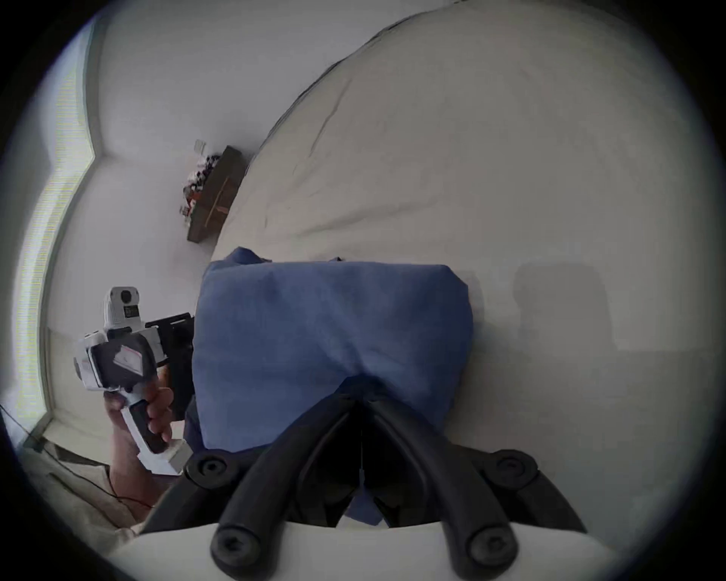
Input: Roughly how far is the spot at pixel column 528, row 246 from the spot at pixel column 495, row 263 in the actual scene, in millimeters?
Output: 20mm
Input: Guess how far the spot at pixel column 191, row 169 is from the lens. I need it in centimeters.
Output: 145.8cm
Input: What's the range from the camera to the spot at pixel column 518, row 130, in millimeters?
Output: 93mm
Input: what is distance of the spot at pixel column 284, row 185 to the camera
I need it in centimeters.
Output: 36.9cm
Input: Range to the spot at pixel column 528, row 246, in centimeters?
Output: 8.4cm
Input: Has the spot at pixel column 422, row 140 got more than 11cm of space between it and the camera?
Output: yes
